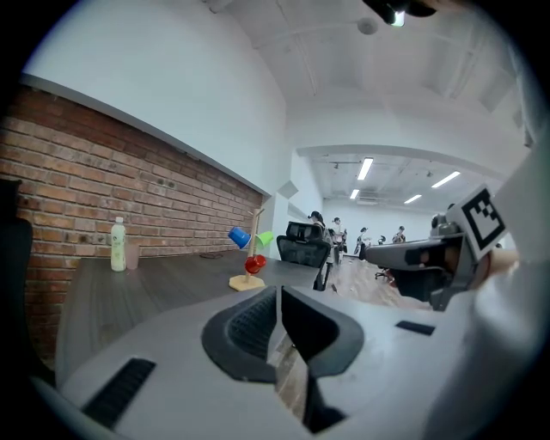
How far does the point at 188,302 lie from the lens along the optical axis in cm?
31.7

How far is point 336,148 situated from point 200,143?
1583 millimetres

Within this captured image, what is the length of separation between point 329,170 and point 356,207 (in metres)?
2.197

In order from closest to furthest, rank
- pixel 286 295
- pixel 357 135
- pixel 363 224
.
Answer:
pixel 286 295
pixel 357 135
pixel 363 224

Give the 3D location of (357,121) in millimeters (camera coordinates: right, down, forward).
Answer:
(1082, -1321, 1312)

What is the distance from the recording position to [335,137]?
1435 mm

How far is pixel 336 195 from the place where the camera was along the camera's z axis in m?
5.202

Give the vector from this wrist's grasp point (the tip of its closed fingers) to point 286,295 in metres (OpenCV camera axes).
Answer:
(0.000, 0.005, -0.018)

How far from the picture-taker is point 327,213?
523.3 cm

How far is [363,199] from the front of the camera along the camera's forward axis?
4808 mm

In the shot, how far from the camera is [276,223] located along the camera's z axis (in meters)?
1.624

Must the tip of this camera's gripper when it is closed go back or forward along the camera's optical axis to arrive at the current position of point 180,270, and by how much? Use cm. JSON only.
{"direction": "forward", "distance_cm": 41.9}

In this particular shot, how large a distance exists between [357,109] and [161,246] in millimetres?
2605

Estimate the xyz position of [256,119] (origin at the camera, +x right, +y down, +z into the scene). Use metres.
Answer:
(-0.208, -1.044, 1.126)

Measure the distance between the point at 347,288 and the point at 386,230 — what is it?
3.722 meters

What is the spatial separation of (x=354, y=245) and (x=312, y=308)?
5.726m

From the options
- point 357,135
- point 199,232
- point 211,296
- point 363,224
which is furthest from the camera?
point 363,224

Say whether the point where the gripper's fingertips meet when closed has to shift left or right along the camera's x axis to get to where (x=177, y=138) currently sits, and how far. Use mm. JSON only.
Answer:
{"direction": "left", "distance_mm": 553}

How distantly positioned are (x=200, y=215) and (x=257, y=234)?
830mm

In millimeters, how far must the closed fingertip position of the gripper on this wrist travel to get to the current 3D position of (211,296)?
421

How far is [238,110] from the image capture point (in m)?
0.890

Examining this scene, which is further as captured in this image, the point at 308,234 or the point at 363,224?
the point at 363,224

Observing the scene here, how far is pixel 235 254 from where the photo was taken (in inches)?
41.99

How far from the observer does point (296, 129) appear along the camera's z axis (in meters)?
1.671

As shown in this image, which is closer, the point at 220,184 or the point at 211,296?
the point at 211,296

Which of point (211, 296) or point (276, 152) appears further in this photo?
point (276, 152)

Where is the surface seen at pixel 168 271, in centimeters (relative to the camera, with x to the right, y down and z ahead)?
(-50.5, 23.8, 48.2)
